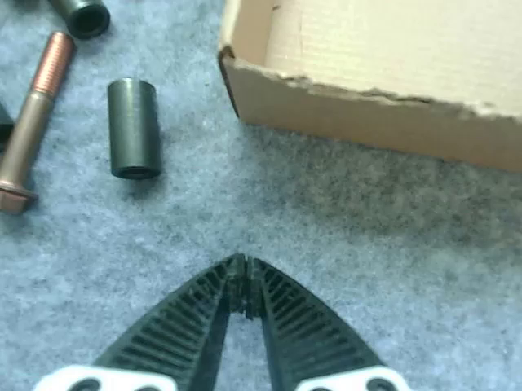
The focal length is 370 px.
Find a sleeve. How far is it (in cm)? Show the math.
Position in the image: (134, 125)
Opposite edges: (132, 79), (136, 179)
Size in pixels = √((136 - 132)² + (179 - 79)²) = 100 px
Real size ≈ 3.7 cm
Distance from the camera = focal length × real size / size in pixels = 370 × 3.7 / 100 = 13.7 cm
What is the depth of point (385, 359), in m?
0.133
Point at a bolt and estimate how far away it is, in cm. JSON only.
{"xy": [33, 114], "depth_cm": 14.1}
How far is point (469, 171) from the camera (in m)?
0.143
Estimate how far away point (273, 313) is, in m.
0.102
